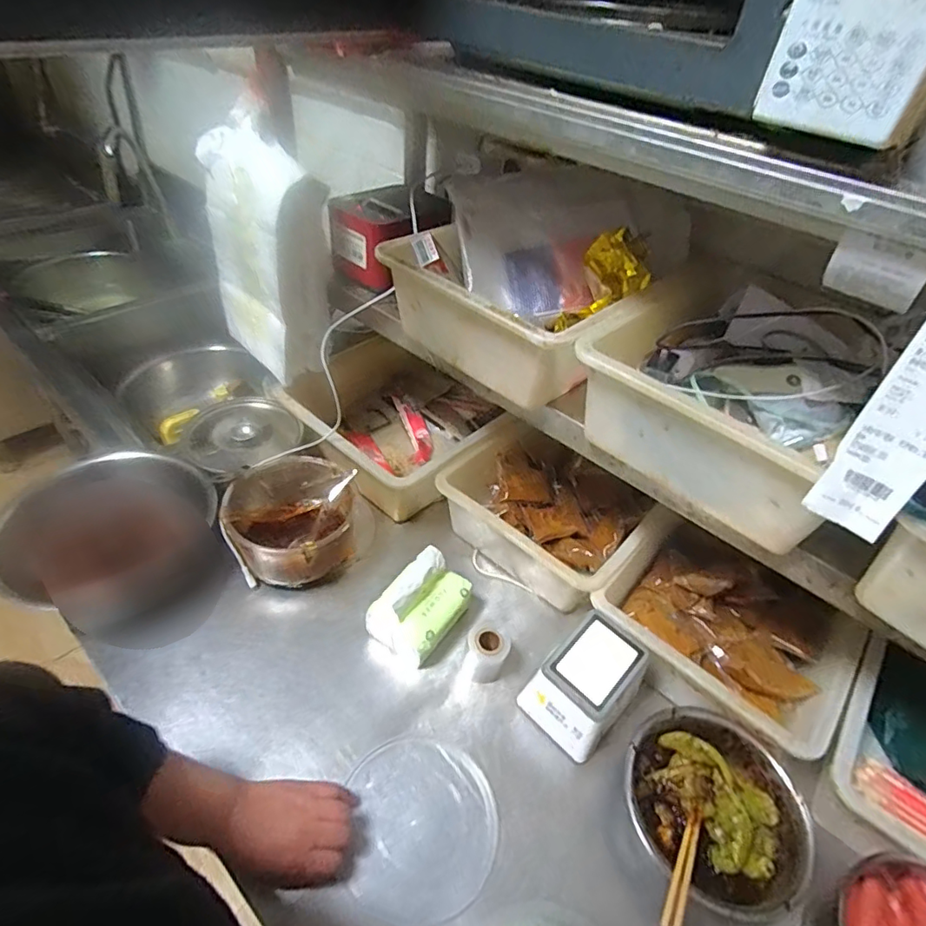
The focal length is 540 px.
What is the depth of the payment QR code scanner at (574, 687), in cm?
63.3
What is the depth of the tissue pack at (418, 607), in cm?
69.7
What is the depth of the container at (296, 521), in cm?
76.6
